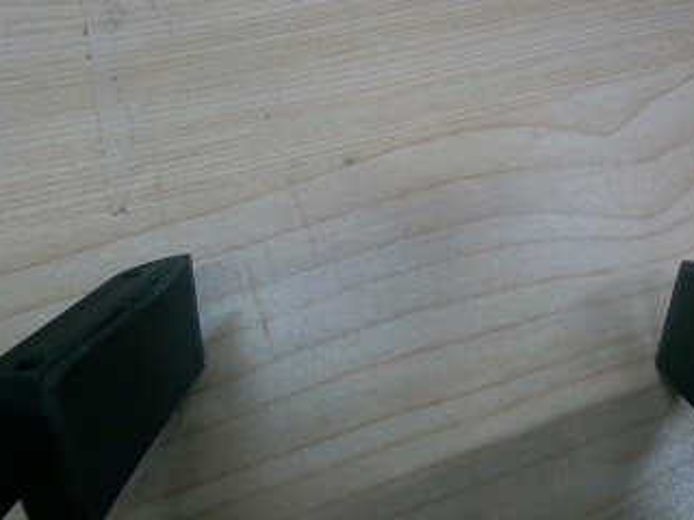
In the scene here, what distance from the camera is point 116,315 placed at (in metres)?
0.069

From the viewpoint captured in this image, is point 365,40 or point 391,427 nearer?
point 391,427

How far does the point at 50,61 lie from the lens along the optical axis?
0.140 metres

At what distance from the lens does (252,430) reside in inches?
3.70

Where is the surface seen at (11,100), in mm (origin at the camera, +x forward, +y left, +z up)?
(134, 90, 43)

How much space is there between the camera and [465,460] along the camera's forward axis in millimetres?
89

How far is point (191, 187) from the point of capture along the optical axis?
4.68 inches

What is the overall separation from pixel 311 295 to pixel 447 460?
0.144 feet

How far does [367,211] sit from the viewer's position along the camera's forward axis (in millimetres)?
113

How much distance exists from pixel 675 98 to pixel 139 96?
14.6cm

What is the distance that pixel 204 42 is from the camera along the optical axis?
140mm

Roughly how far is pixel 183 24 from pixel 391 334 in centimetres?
11.2

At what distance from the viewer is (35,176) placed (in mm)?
123

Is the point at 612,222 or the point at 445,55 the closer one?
the point at 612,222

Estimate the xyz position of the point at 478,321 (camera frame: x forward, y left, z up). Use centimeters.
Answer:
(9.9, -2.8, -1.3)

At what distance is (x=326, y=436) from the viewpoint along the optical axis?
9.2 cm

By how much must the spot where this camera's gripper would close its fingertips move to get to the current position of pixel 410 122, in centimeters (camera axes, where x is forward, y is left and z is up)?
(1.1, 0.2, 4.4)

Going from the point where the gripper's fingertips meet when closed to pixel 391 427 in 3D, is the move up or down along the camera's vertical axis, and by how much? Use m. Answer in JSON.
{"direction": "down", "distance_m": 0.026}

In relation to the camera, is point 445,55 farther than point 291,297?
Yes

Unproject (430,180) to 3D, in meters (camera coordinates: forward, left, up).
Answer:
(0.115, -0.021, 0.020)

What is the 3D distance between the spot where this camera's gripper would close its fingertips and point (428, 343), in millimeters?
17

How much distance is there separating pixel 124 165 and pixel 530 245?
10.2cm

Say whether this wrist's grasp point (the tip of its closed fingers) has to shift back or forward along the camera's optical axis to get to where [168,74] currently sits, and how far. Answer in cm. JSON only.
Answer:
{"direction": "forward", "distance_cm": 2.3}

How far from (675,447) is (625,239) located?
46mm
